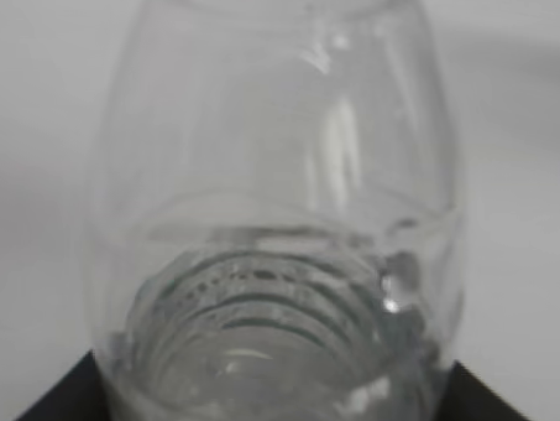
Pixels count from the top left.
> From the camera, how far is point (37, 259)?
around 224 millimetres
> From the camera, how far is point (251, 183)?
around 278 millimetres
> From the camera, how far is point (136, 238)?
around 247 millimetres
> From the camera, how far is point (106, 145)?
around 294 millimetres
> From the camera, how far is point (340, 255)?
around 243 millimetres
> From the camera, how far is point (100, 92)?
around 320 millimetres
